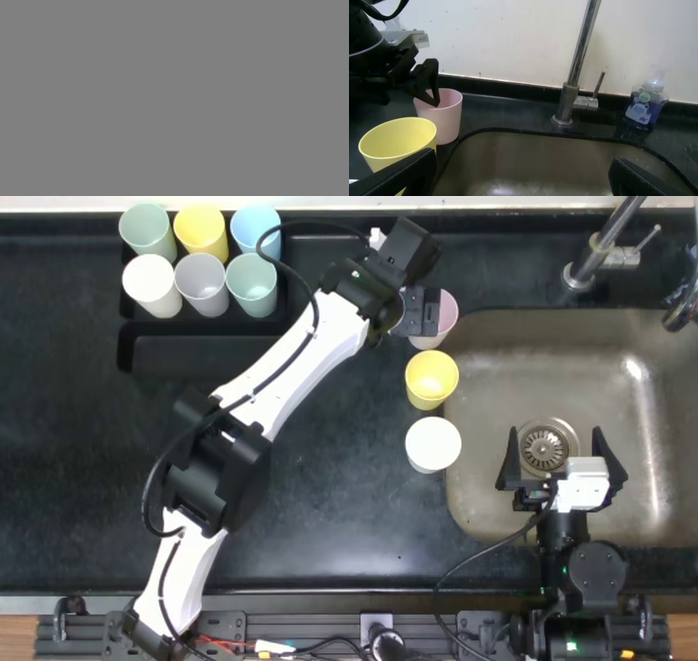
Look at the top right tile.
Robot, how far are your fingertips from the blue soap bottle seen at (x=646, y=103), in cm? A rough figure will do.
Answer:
45 cm
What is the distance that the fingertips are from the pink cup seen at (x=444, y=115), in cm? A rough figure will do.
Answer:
23 cm
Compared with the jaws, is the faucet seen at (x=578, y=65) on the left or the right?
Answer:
right
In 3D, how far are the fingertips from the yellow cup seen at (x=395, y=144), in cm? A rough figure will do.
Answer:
23 cm
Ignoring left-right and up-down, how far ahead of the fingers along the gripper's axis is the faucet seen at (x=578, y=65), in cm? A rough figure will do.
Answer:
31 cm
